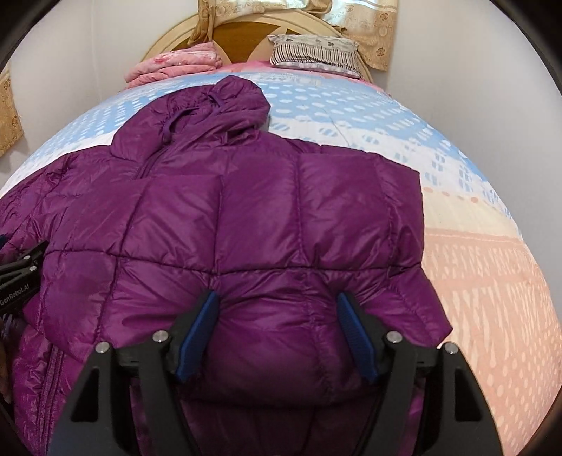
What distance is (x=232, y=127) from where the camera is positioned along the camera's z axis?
0.675 ft

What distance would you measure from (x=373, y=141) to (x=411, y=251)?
270 mm

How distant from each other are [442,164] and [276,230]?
1.290ft

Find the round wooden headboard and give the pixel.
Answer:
[239, 39]

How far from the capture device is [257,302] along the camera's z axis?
0.337 ft

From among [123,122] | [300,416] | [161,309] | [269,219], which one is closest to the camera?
[300,416]

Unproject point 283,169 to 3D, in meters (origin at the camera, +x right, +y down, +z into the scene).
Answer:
(0.005, -0.048, 0.137)

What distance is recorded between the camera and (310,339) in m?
0.090

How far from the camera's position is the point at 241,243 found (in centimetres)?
11.5

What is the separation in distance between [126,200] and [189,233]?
0.071 m

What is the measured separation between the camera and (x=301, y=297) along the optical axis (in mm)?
103

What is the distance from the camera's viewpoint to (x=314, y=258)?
4.30 inches

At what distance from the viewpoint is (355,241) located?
0.371 feet

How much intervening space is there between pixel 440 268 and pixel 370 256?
107 millimetres

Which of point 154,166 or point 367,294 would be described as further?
point 154,166

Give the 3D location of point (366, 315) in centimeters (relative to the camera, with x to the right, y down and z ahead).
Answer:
(3.8, 3.0, 8.2)

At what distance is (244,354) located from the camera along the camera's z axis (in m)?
0.084

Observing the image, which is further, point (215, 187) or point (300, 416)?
point (215, 187)
